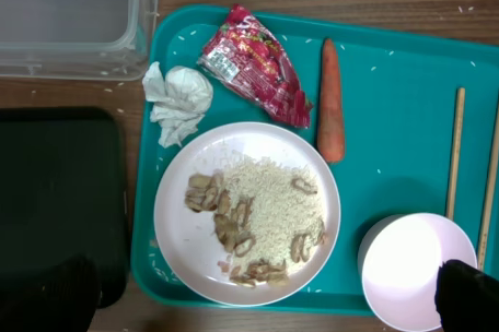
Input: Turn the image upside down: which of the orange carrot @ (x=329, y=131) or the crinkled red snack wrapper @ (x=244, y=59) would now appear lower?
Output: the crinkled red snack wrapper
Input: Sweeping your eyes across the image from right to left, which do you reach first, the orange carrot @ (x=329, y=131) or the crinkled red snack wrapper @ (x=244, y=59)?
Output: the orange carrot
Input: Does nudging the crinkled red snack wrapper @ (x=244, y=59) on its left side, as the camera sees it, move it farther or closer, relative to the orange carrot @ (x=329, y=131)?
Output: closer
